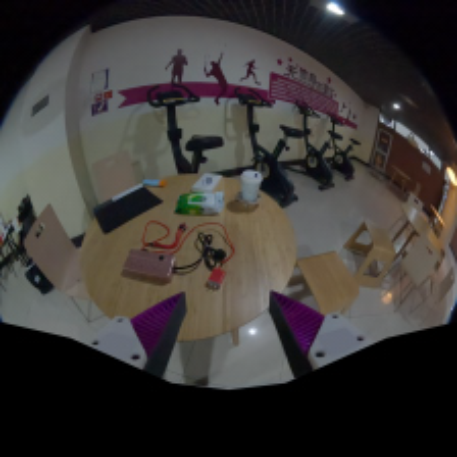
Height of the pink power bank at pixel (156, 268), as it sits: 3.2 centimetres
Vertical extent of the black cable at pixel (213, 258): 3.0 centimetres
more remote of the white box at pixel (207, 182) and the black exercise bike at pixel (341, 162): the black exercise bike
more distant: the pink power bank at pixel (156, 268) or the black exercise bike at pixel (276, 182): the black exercise bike
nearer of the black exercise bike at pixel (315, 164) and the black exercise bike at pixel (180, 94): the black exercise bike at pixel (180, 94)
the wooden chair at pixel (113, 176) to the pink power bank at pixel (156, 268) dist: 129.7 centimetres
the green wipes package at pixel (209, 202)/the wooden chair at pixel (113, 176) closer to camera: the green wipes package
